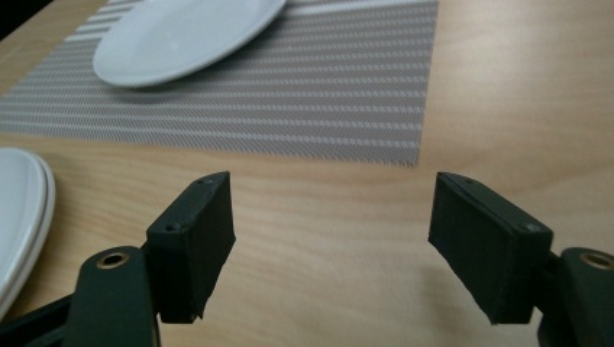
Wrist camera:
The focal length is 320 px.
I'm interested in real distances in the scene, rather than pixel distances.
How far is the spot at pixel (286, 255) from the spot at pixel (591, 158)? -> It's about 13.9 centimetres.
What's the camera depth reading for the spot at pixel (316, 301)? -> 13.2 centimetres from the camera.
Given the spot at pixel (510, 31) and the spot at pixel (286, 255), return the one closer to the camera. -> Going with the spot at pixel (286, 255).
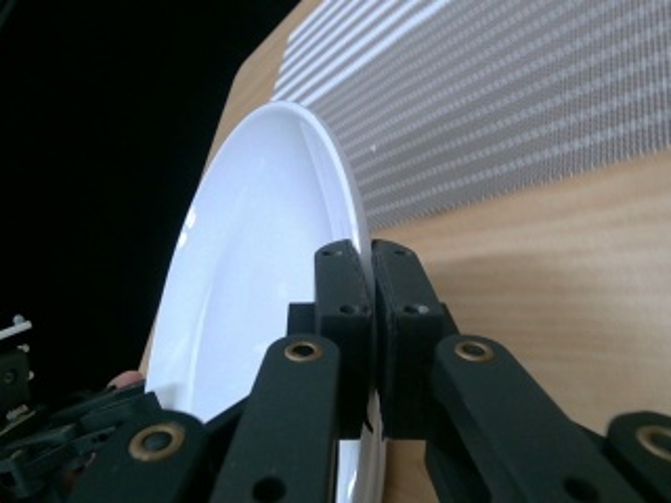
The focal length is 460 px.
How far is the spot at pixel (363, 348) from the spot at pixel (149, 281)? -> It's about 125.7 centimetres.
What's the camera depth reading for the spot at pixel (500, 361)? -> 6.7 centimetres from the camera.
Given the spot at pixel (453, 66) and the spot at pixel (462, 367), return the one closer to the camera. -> Going with the spot at pixel (462, 367).
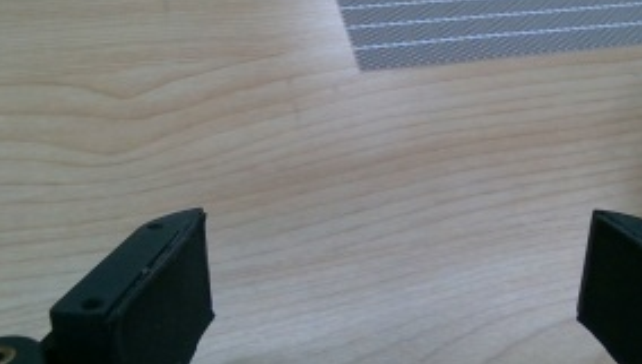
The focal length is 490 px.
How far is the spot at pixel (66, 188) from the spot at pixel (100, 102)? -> It's about 3.6 centimetres.
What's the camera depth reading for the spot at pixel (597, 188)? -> 15.5 centimetres from the camera.
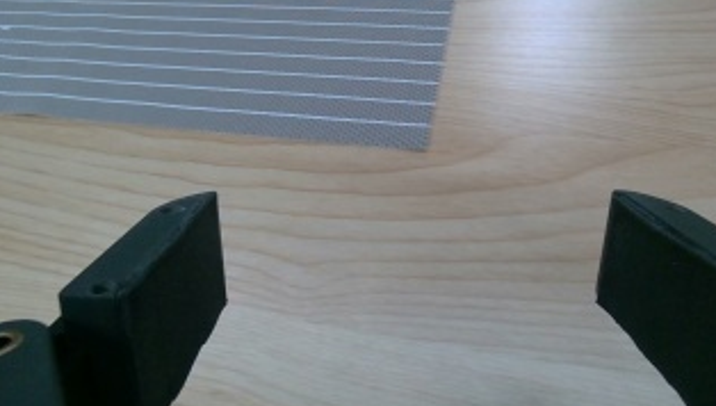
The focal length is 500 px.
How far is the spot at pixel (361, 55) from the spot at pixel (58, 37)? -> It's about 17.1 centimetres.
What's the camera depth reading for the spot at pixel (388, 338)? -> 14.7 centimetres from the camera.
